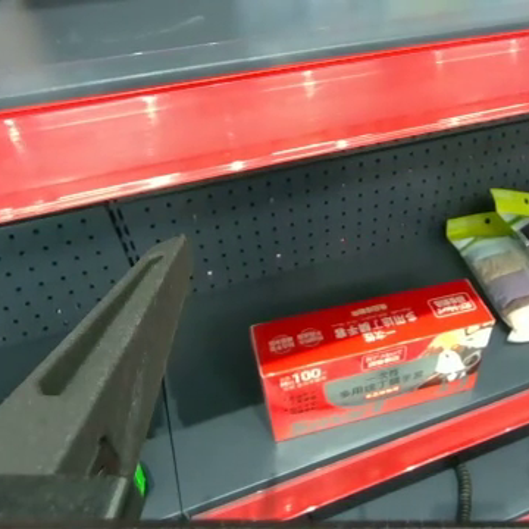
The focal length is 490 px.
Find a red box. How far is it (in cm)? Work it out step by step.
Location: (360, 359)
Edges: (263, 383), (489, 333)
Size in pixels = √((489 - 263)² + (383 - 333)²) = 231 px
True size ≈ 23.0 cm
Depth = focal length · true size / size in pixels = 490 · 23.0 / 231 = 48.8 cm
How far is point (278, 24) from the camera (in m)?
0.24
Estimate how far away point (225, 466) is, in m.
0.51
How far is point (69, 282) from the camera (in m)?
0.61
